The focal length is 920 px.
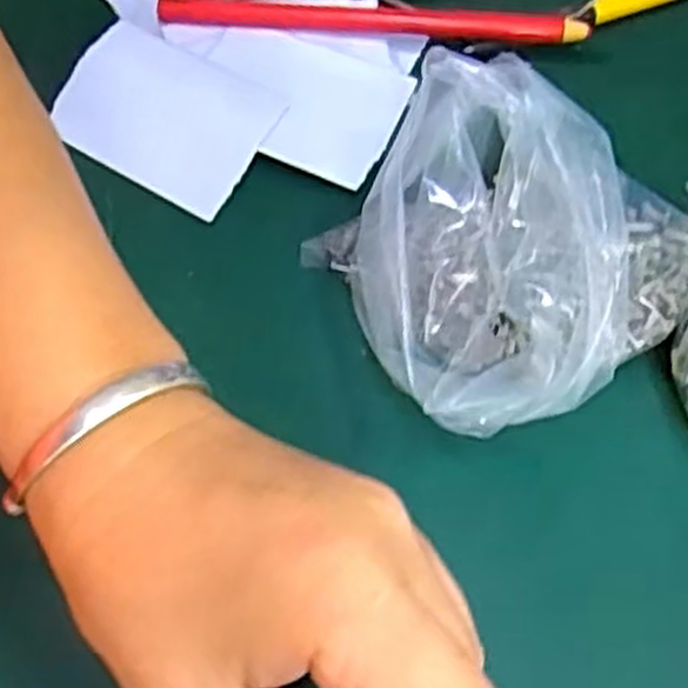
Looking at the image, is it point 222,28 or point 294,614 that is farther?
point 222,28

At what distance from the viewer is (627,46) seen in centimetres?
35.6

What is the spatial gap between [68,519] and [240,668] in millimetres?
49

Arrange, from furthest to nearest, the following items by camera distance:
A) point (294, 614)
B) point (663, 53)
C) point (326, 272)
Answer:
point (663, 53) > point (326, 272) > point (294, 614)

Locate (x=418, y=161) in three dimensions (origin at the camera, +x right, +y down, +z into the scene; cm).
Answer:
(2.3, -5.6, 28.3)

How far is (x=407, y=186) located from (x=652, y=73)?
134 mm

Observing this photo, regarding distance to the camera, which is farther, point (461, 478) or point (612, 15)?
point (612, 15)

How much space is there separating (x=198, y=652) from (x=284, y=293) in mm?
145

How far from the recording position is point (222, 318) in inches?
12.07

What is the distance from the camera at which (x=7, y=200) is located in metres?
0.23

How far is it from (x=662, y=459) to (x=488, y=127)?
11.7 centimetres

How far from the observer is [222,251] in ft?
1.02

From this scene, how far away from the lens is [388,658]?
177mm

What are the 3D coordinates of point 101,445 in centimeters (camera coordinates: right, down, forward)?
(-5.3, 2.2, 20.1)

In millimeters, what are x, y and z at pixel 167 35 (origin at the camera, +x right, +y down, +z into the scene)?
(-66, -115, 338)

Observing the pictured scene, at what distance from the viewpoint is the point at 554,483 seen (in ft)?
0.94

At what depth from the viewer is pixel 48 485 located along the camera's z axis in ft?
0.67

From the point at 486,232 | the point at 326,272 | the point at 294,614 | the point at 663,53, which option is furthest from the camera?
the point at 663,53

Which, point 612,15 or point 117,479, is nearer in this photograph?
point 117,479

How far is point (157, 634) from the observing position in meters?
0.19

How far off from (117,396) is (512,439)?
0.13 metres

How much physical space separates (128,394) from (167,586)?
4.6 cm

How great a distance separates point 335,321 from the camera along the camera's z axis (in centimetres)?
30.4
